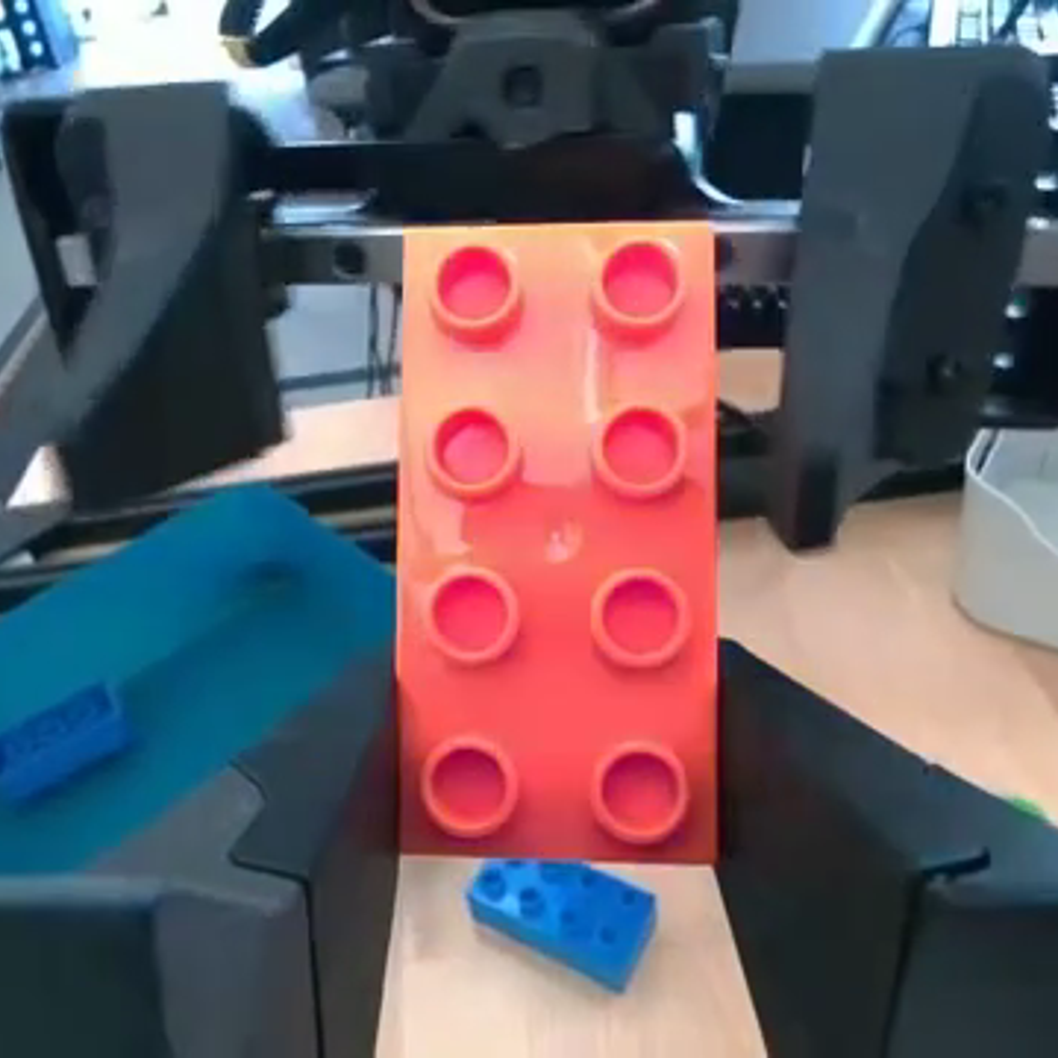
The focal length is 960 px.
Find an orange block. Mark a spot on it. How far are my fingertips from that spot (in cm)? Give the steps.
Where the fingertips would meet: at (545, 704), depth ≈ 11.0 cm
Orange block: at (556, 465), depth ≈ 9.6 cm
Forward = object depth - fingertip depth = 9.6 - 11.0 = -1.4 cm
Right of the fingertips ≈ 0.0 cm
Down from the fingertips ≈ -2.6 cm
Straight-line distance = √(forward² + right² + down²) = √((-1.4)² + 0.0² + (-2.6)²) = 3.0 cm
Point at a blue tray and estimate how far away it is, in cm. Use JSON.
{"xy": [218, 618], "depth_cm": 51.1}
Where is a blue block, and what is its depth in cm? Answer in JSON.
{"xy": [69, 736], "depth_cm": 43.4}
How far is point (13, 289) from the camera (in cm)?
323.6
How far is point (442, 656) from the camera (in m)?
0.095
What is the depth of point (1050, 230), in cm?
14.3
